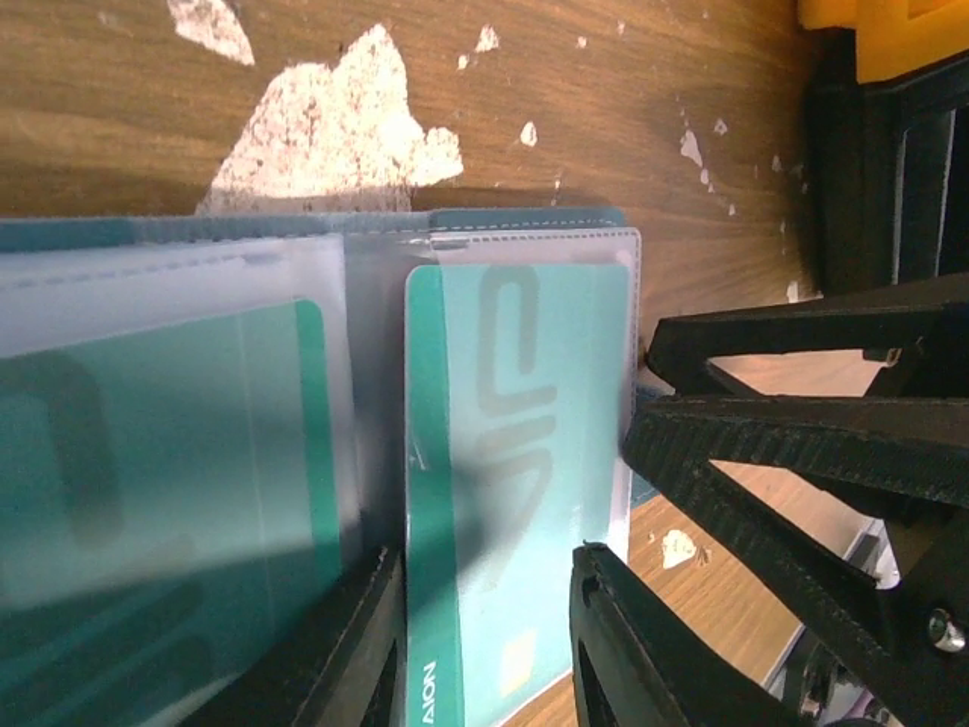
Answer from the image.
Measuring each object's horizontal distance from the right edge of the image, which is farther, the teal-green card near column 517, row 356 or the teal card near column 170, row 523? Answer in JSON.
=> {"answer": "the teal card"}
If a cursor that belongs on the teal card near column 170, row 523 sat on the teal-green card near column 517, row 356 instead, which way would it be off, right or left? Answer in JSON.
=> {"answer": "right"}
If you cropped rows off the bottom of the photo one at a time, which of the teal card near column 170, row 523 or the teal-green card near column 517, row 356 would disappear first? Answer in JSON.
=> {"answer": "the teal card"}
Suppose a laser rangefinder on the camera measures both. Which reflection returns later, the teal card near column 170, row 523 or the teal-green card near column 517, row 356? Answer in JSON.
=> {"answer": "the teal-green card"}
